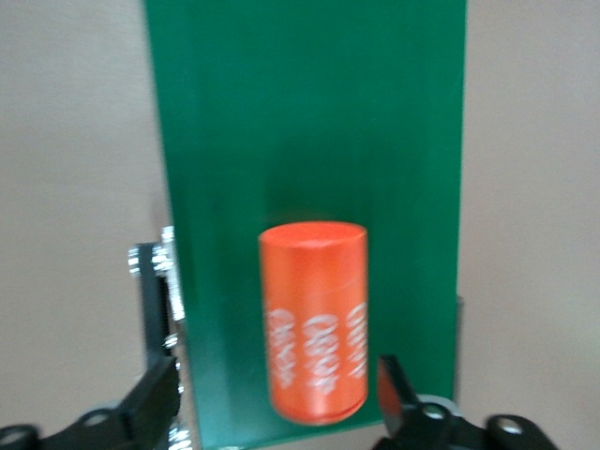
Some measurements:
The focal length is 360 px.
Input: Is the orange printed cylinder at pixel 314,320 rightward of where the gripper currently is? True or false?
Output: True
